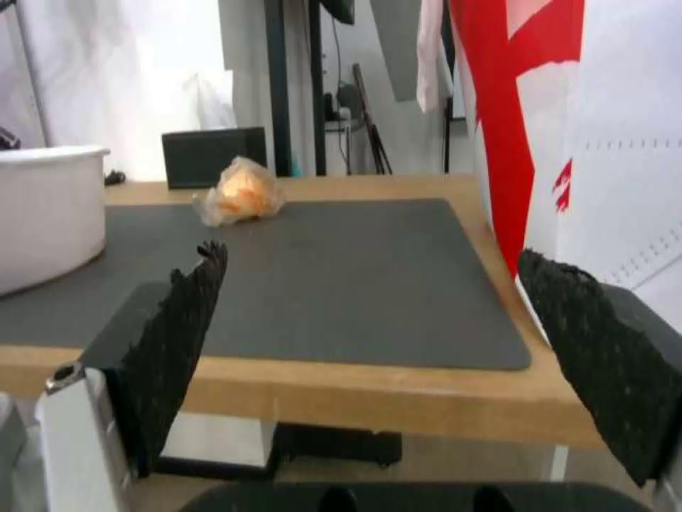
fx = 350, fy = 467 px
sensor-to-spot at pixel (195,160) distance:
77.5 centimetres
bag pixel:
(590,134)
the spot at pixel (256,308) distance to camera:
31.0 centimetres
